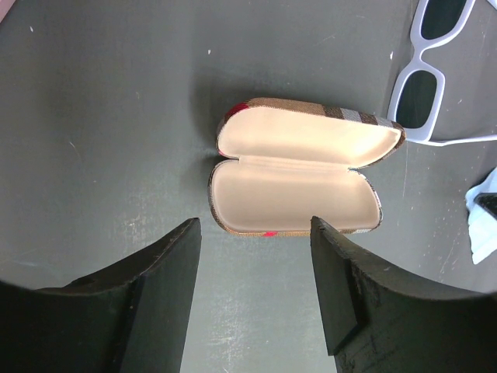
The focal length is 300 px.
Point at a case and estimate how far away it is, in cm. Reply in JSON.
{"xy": [297, 153], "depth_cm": 26.0}
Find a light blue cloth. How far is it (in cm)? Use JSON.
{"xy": [482, 223], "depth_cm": 41.2}
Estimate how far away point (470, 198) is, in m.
0.39
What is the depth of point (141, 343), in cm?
7.5
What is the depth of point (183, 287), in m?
0.12
